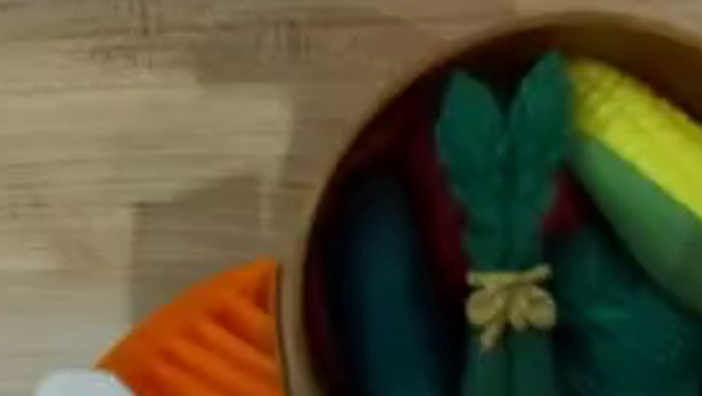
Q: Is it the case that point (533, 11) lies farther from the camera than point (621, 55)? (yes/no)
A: Yes
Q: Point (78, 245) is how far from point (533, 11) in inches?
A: Roughly 6.7 inches.
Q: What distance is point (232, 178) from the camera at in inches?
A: The depth is 12.4 inches.
